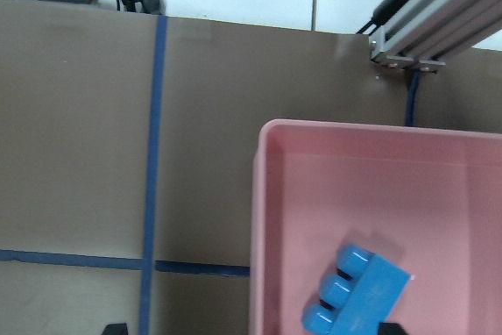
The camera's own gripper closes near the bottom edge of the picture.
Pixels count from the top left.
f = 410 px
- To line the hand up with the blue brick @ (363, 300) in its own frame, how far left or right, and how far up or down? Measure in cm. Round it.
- right 11cm and down 6cm
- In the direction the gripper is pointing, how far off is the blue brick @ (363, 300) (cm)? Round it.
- 18cm
